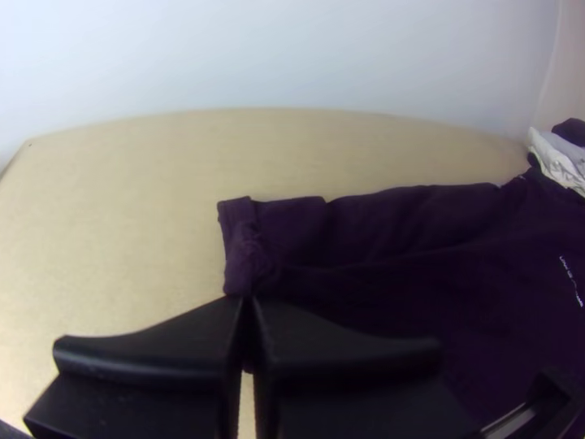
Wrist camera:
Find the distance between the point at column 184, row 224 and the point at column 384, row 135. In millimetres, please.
About 307 mm, straight-line.
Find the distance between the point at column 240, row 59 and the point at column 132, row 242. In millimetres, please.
About 370 mm, straight-line.
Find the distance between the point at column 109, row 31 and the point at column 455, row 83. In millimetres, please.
About 731 mm, straight-line.
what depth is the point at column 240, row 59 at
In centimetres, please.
Maybe 41.3 cm.
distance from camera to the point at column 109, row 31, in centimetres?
Close to 30.4 cm.
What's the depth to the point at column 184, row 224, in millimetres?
205 mm from the camera.
